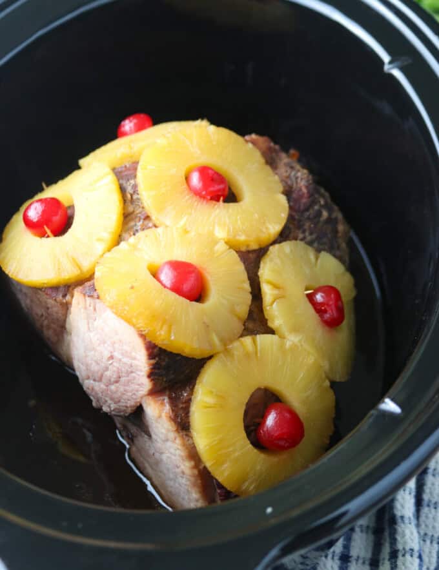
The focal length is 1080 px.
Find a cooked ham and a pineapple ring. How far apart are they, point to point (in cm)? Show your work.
Cooked ham: at (157, 369), depth ≈ 55.0 cm
Pineapple ring: at (232, 403), depth ≈ 54.4 cm
Difference across the image ≈ 4.1 cm
Depth difference = 55.0 − 54.4 = 0.6 cm
Distance = √(difference across the image² + depth difference²) = √(4.1² + 0.6²) = 4.1 cm
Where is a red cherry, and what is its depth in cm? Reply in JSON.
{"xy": [280, 427], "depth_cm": 54.6}
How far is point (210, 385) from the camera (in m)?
0.55
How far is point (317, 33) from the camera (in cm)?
67.7
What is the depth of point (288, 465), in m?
0.56
